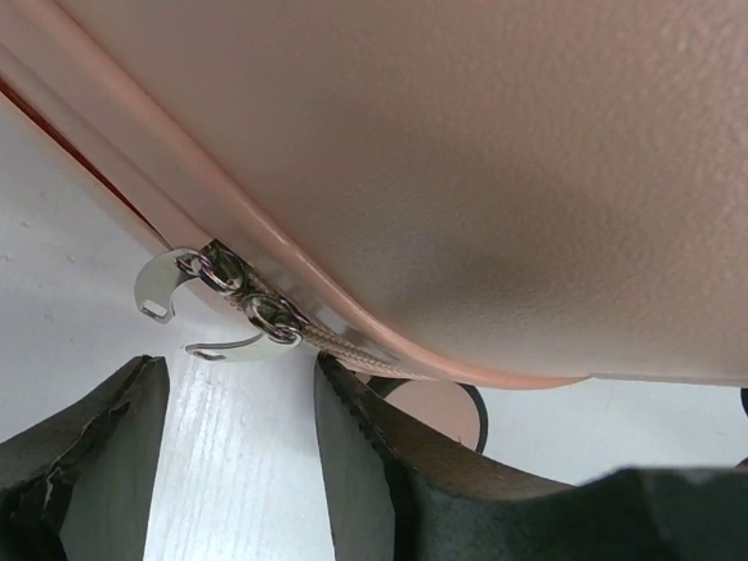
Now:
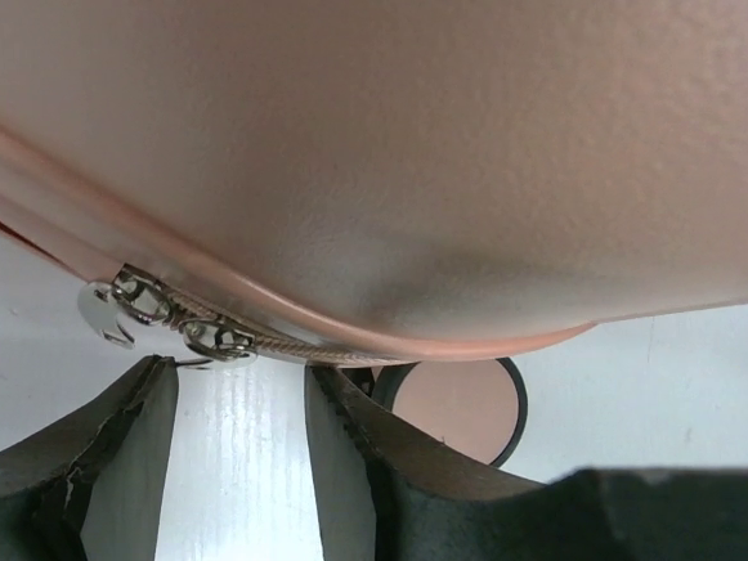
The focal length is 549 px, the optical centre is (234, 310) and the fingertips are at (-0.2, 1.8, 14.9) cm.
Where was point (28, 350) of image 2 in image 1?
[77, 299]
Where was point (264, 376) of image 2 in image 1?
[255, 380]
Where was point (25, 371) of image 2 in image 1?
[70, 318]
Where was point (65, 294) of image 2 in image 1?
[120, 250]
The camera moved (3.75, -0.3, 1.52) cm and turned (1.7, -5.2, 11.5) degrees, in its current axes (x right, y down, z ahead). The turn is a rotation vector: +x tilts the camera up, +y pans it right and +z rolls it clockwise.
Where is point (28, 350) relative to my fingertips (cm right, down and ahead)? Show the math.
Same point in image 1: (77, 299)
Lens distortion: small
Without the rotation = (77, 299) rotated by (-1.7, 5.2, -11.5) degrees = (132, 341)
Parallax in x = 132 - 28 = 104 px
Pixels from centre = 132 - 234 = -102 px
Depth = (focal length * move right - pixels from centre * move ahead) / parallax = (549 * 3.75 - (-102) * 1.52) / 104 = (2058.75 - (-155.04)) / 104 = 2213.79 / 104 = 21.3 cm
Right of the camera = (x - centre x) * depth / focal length = (28 - 234) * 21.3 / 549 = -8.0 cm
Down from the camera = (y - centre y) * depth / focal length = (350 - 310) * 21.3 / 549 = 1.6 cm
From the fingertips = (right, down, depth) - fingertips = (-8.0, 1.6, 21.3) - (-0.2, 1.8, 14.9) = (-7.8, -0.2, 6.4) cm
Between the fingers? no
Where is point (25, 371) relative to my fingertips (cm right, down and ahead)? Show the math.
Same point in image 1: (70, 318)
Lens distortion: small
Without the rotation = (70, 318) rotated by (-1.7, 5.2, -11.5) degrees = (129, 361)
Parallax in x = 129 - 25 = 104 px
Pixels from centre = 129 - 234 = -105 px
Depth = (focal length * move right - pixels from centre * move ahead) / parallax = (549 * 3.75 - (-105) * 1.52) / 104 = (2058.75 - (-159.6)) / 104 = 2218.35 / 104 = 21.3 cm
Right of the camera = (x - centre x) * depth / focal length = (25 - 234) * 21.3 / 549 = -8.1 cm
Down from the camera = (y - centre y) * depth / focal length = (371 - 310) * 21.3 / 549 = 2.4 cm
From the fingertips = (right, down, depth) - fingertips = (-8.1, 2.4, 21.3) - (-0.2, 1.8, 14.9) = (-7.9, 0.6, 6.4) cm
Between the fingers? no
